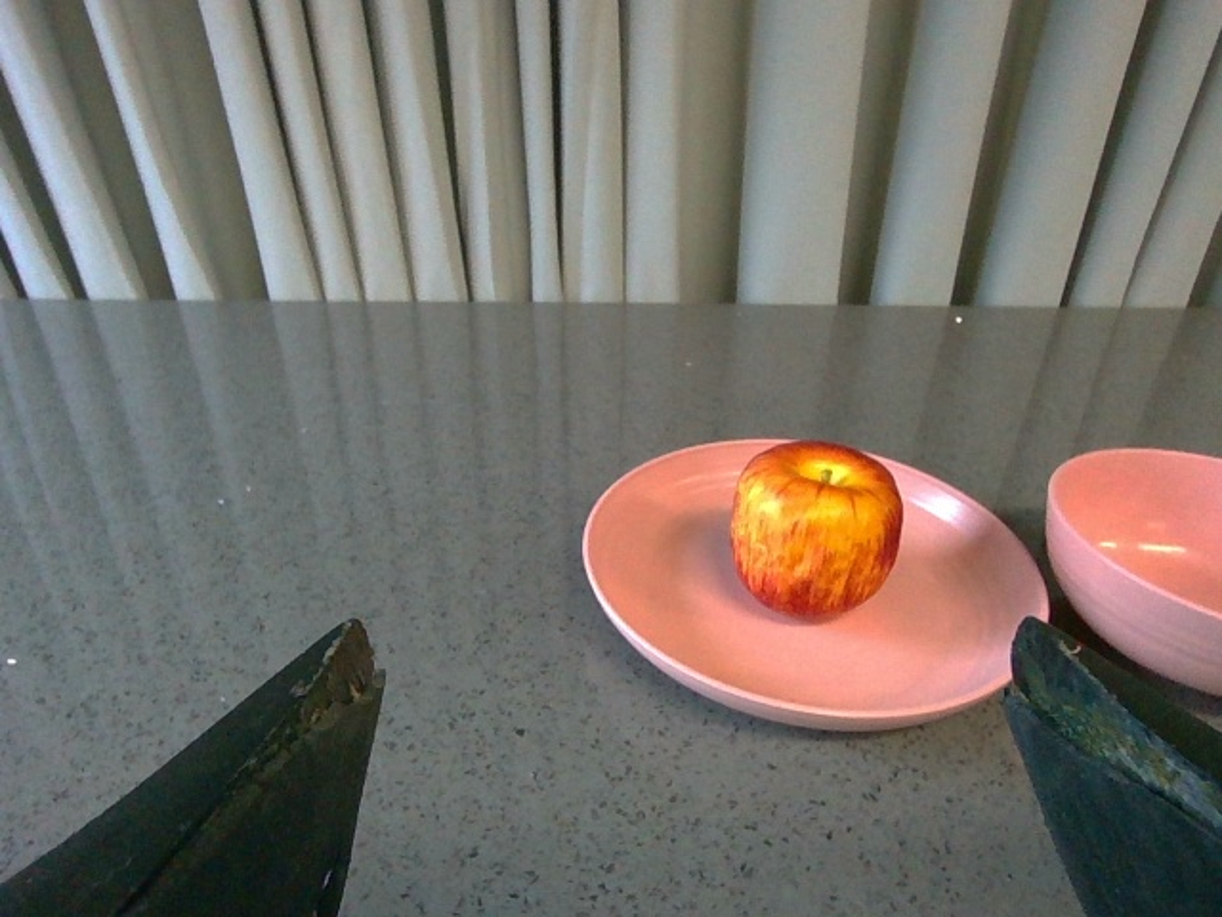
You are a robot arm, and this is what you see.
line length the pink bowl located at [1135, 514] to the plate located at [913, 654] (mm) ... 148
the apple located at [816, 516] width (mm) ... 66
the pink bowl located at [1135, 514] depth (from camera) (mm) ... 360
